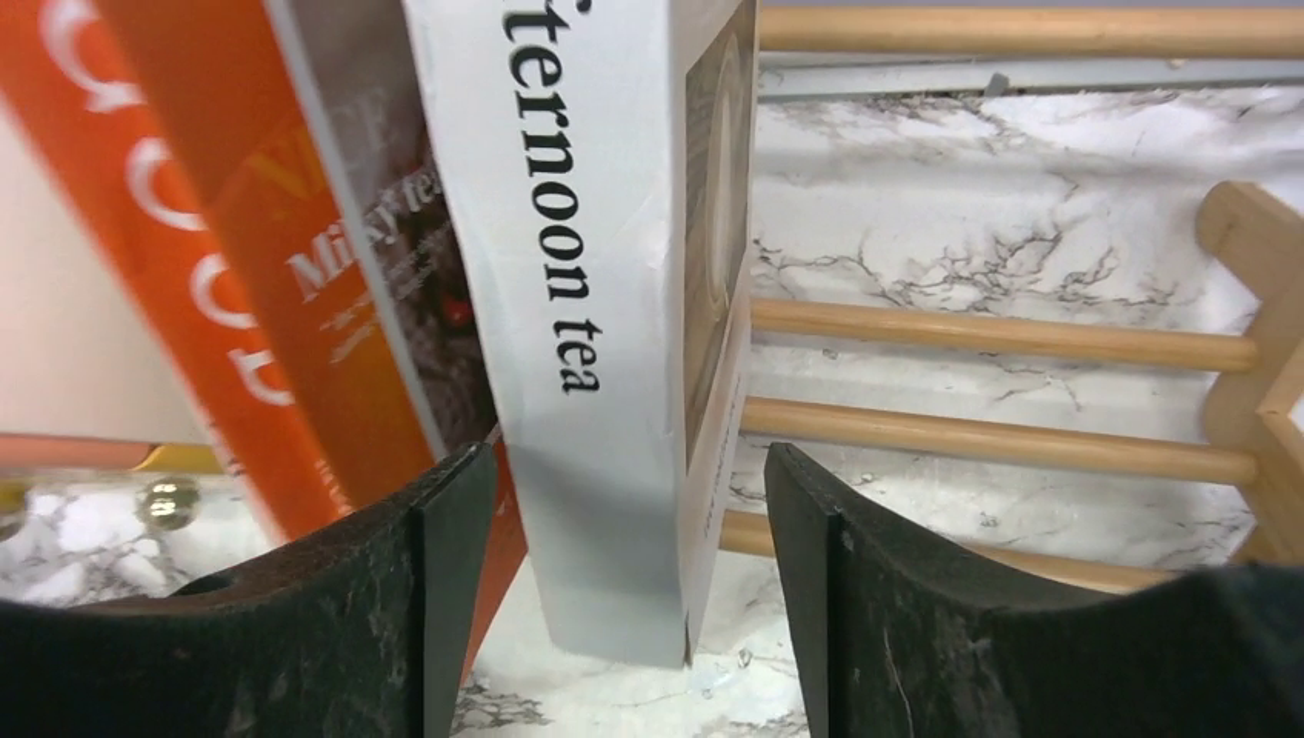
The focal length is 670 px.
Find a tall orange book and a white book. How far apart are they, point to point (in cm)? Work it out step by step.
Tall orange book: at (146, 88), depth ≈ 9.5 cm
White book: at (591, 96), depth ≈ 10.4 cm
Difference across the image ≈ 6.3 cm
Depth difference = 10.4 - 9.5 = 0.9 cm
Total distance = √(difference across the image² + depth difference²) = √(6.3² + 0.9²) = 6.4 cm
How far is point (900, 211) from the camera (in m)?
0.339
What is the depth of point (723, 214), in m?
0.169
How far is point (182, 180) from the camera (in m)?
0.103
